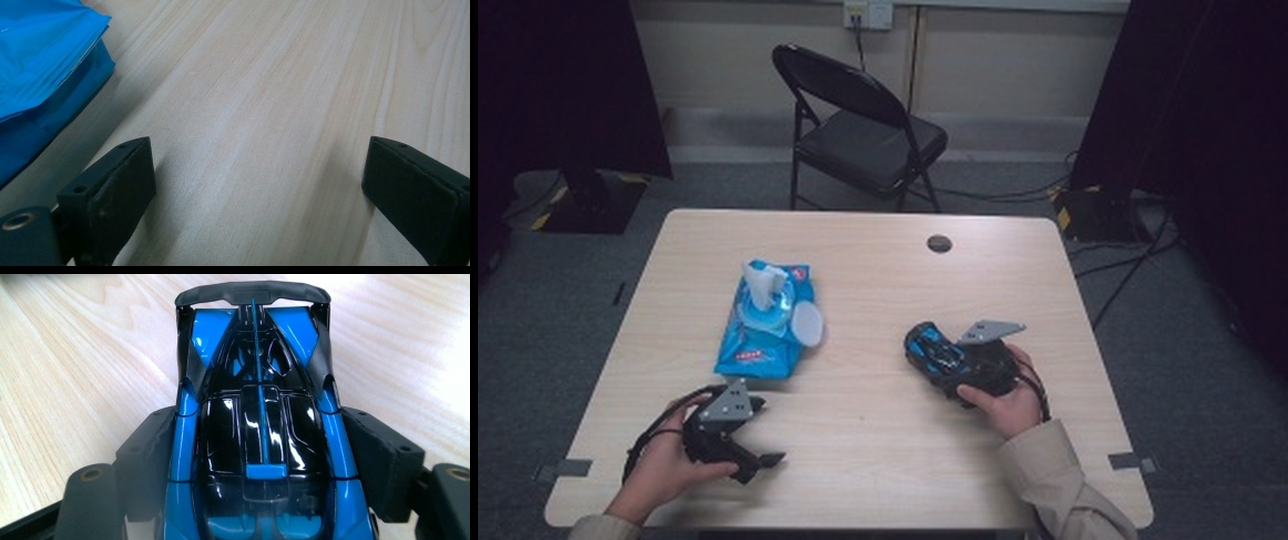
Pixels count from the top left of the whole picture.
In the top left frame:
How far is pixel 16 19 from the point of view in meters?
0.091

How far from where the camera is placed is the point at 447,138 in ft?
0.372

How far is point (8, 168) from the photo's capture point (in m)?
0.094

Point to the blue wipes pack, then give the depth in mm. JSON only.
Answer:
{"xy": [38, 71], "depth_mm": 83}

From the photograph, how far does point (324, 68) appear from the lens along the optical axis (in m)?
0.132

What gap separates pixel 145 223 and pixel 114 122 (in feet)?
0.165

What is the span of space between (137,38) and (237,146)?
90 mm

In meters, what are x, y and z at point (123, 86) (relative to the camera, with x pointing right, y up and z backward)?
(-0.058, 0.025, -0.124)

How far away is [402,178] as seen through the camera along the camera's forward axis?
7.2 cm

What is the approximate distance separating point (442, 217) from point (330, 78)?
0.086 m

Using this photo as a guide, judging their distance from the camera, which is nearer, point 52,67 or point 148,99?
point 52,67

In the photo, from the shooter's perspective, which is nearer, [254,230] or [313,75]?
[254,230]

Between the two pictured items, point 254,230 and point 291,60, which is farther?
point 291,60

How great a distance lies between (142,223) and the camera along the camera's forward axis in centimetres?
9.3

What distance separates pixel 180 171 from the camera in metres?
0.103

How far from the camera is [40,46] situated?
0.086 meters

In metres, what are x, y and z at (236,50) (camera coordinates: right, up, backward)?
(0.001, 0.047, -0.137)

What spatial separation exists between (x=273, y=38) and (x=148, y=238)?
122 mm
